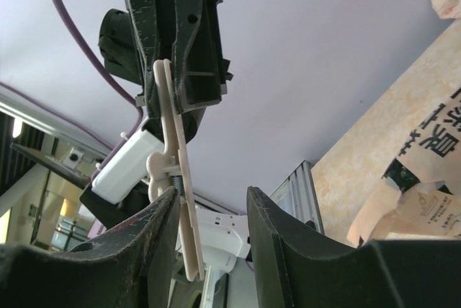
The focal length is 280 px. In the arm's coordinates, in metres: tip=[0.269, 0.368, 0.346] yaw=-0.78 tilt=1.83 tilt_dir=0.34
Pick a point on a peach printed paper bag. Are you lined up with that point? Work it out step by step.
Peach printed paper bag: pixel (429, 168)
Where the gripper would land if lowered vertically: right of the picture
Offset right in the picture ≈ 0.076 m (as if seen from straight overhead; perspective puts the point's pixel left of the landing spot)
Offset up in the picture ≈ 0.087 m
Picture right, in the arm's axes = (cos(yaw), sin(yaw)) = (cos(-0.78), sin(-0.78)) = (0.711, -0.703)
Picture up, in the arm's axes = (-sin(yaw), cos(yaw)) = (0.703, 0.711)
Move = offset right × picture right + offset up × picture up = 0.076 × (0.711, -0.703) + 0.087 × (0.703, 0.711) = (0.115, 0.008) m
Goal = tip + move = (0.269, 0.368) + (0.115, 0.008) = (0.384, 0.376) m
Distance to move = √(0.115² + 0.008²) = 0.115 m
Lined up (within 0.02 m)? 0.115 ≥ 0.02, so no
